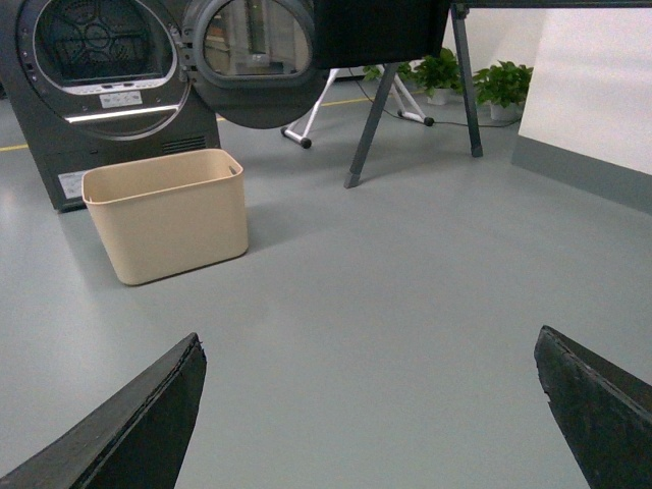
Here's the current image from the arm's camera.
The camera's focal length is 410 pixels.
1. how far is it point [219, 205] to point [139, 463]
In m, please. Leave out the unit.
0.970
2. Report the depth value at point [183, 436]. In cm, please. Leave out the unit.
8.8
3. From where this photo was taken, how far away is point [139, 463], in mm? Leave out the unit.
73
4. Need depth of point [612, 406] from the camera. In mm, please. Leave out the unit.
75
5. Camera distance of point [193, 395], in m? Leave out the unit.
0.093
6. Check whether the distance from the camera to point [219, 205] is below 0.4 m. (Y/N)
N
